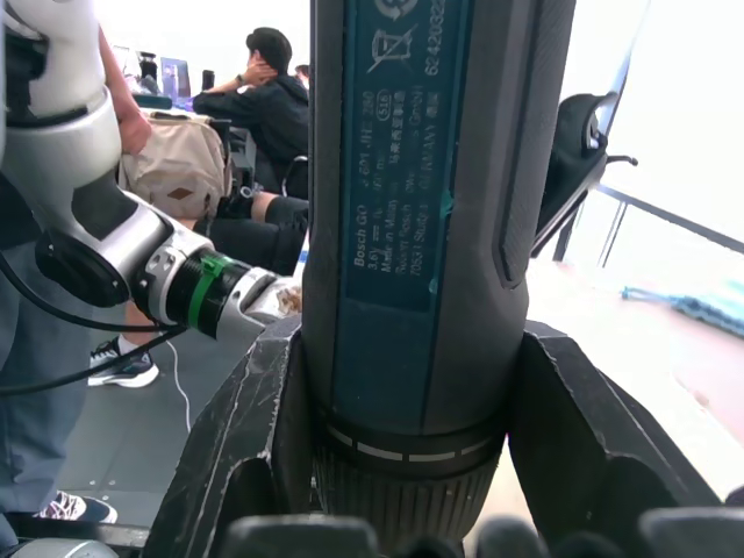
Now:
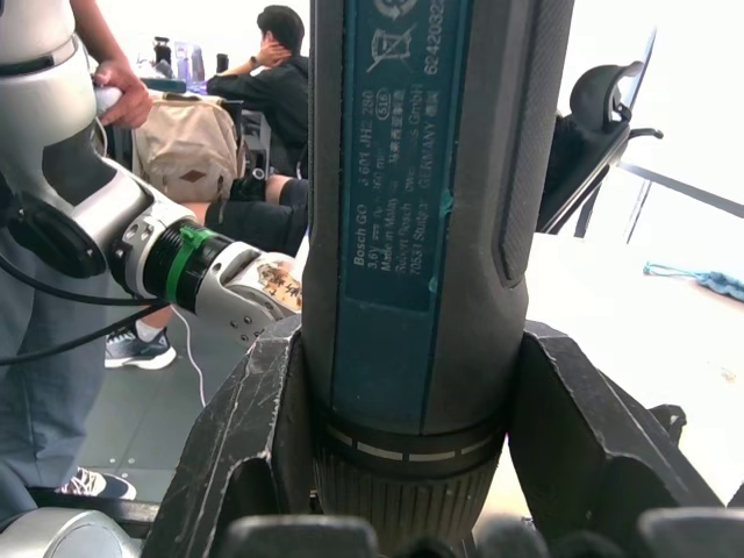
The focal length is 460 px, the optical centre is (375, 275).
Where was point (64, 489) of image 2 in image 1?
[43, 514]
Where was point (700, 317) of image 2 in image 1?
[675, 341]
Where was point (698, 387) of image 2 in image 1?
[674, 411]
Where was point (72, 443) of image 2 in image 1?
[51, 465]
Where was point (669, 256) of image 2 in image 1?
[644, 280]
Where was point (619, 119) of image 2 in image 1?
[596, 145]
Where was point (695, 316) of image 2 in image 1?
[670, 340]
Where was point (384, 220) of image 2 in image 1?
moved
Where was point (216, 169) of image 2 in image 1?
[204, 187]
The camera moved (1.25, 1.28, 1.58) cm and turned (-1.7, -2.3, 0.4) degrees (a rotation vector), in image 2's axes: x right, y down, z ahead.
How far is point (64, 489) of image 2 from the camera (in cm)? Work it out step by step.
In image 1: (43, 514)
Lens distortion: small
Corrected for the turn = (43, 514) rotated by (1.7, 2.3, -0.4) degrees = (76, 493)
Disparity in x = 76 − 64 = 12 px
Pixels from centre = 76 − 375 = -299 px
Depth = (focal length × move right − pixels from centre × move ahead) / disparity = (460 × 1.25 − (-299) × 1.58) / 12 = (575 − (-472.42)) / 12 = 1047.42 / 12 = 87.3 cm
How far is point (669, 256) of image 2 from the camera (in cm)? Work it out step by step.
In image 1: (644, 280)
Lens distortion: small
Corrected for the turn = (644, 280) rotated by (1.7, 2.3, -0.4) degrees = (669, 264)
Disparity in y = 264 − 256 = 8 px, too small to triangulate
Depth by eye ≈ 70.6 cm
